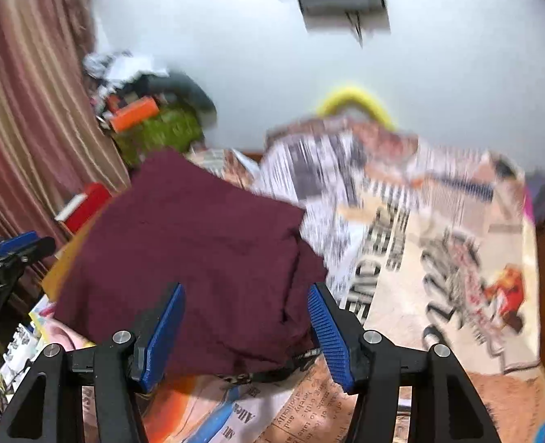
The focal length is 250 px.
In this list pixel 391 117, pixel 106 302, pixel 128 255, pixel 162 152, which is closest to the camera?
pixel 106 302

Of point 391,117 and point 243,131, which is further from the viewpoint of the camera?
point 243,131

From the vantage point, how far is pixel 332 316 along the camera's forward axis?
92 mm

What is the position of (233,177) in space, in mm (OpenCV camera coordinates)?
(-140, -162, 896)

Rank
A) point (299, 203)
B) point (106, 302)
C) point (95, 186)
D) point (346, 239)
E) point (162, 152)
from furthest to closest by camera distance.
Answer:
point (95, 186) > point (299, 203) > point (346, 239) > point (162, 152) > point (106, 302)

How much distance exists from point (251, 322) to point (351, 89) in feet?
4.162

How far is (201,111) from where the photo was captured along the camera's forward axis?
1.510m

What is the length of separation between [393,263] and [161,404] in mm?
432

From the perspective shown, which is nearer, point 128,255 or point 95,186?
point 128,255

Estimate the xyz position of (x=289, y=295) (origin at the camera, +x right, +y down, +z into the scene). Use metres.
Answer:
(0.016, 0.065, 0.214)

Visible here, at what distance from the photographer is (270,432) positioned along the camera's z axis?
226mm

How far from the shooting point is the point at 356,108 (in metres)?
1.138

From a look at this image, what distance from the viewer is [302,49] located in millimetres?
1051

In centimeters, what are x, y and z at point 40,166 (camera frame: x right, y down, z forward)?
(-135.3, -34.4, 98.6)

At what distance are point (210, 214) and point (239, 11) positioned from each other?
1292 mm

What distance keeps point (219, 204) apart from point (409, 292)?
27.8 cm

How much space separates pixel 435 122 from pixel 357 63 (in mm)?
491

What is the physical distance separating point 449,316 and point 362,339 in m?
0.285

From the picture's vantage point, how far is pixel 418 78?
91.9 cm

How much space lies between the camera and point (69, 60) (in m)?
0.969

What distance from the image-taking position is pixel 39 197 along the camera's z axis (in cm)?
99.7

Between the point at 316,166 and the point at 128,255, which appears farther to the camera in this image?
the point at 316,166

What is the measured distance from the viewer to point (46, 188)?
1038mm
